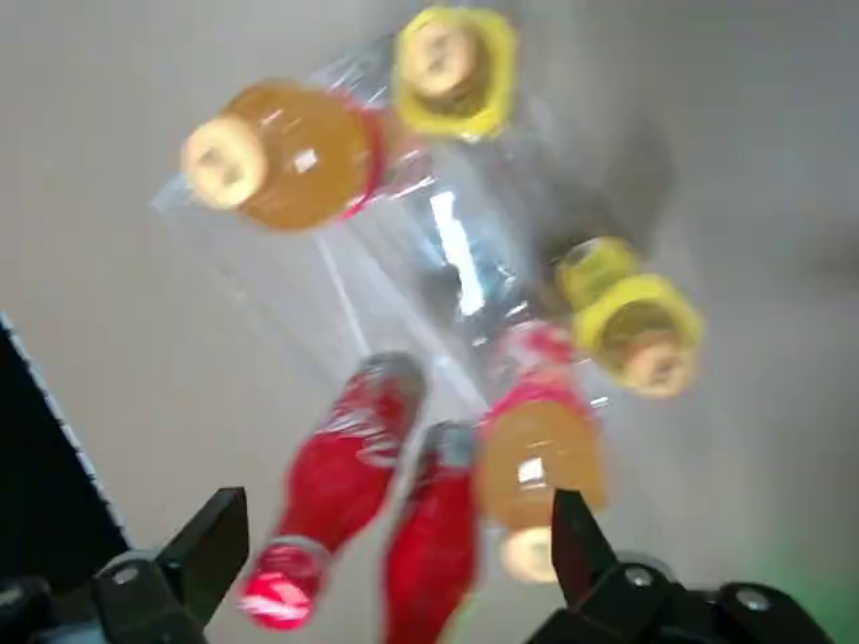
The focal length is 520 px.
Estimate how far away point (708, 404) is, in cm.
48.5
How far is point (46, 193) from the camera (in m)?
0.527
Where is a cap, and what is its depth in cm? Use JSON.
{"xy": [224, 164], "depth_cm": 18.0}
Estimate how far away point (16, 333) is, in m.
0.592
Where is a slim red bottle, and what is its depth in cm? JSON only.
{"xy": [341, 472], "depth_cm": 23.5}
